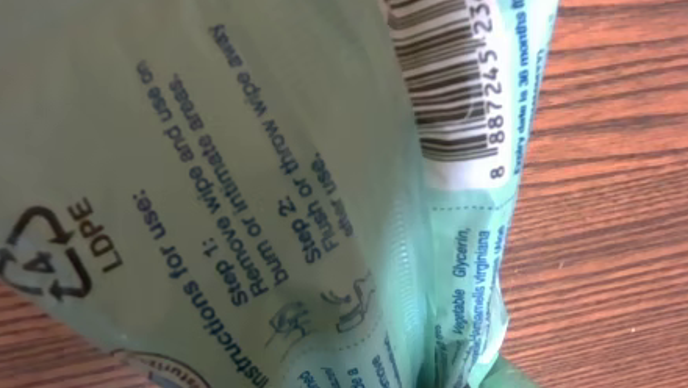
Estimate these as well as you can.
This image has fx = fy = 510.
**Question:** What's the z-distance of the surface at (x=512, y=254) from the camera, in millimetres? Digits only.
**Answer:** 152

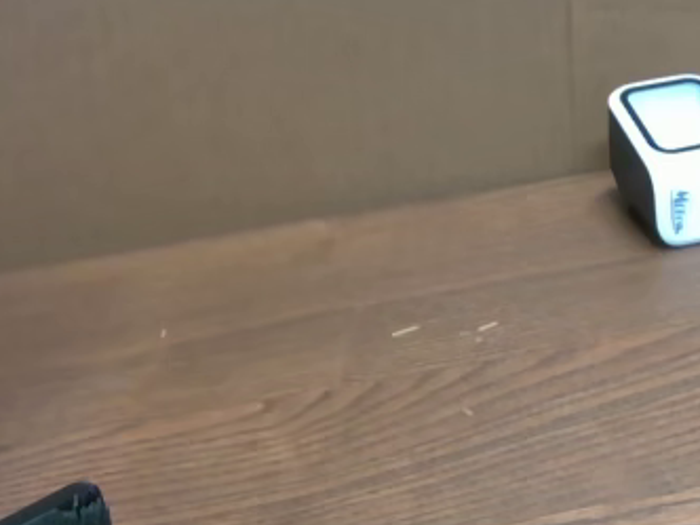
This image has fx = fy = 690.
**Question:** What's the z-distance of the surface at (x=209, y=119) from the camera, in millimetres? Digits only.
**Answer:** 610

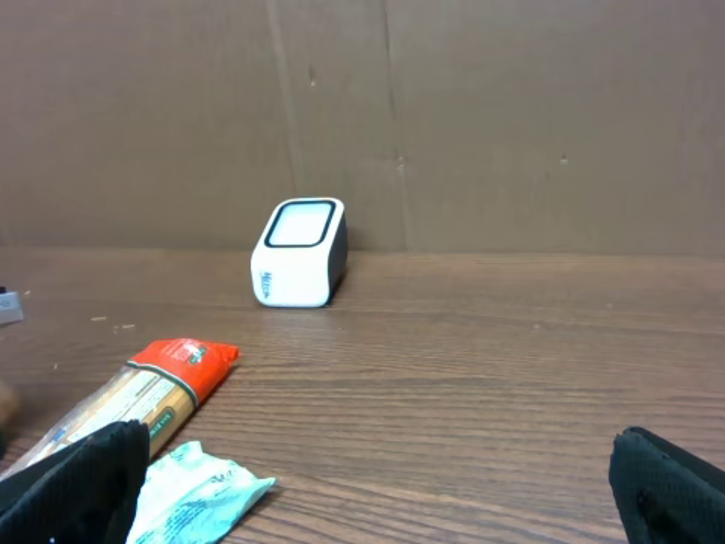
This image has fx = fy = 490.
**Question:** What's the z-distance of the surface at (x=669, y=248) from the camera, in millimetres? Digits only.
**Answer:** 562

